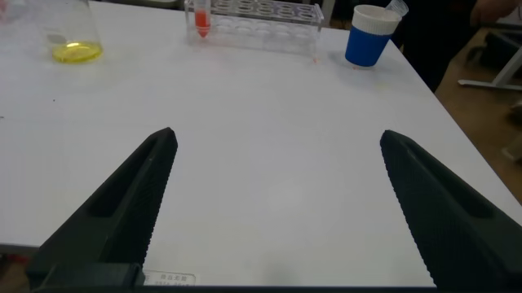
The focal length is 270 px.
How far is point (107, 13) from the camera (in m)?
0.568
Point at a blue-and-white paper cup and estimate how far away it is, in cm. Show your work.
Location: (376, 20)
Endpoints: (350, 32), (388, 39)
Size in pixels = sqrt((388 - 350)^2 + (39 - 32)^2) = 39 px
Real size ≈ 6.3 cm
Distance from the camera = focal length * real size / size in pixels = 270 * 6.3 / 39 = 43.6 cm
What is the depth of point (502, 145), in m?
1.554
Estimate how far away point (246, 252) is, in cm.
22.4
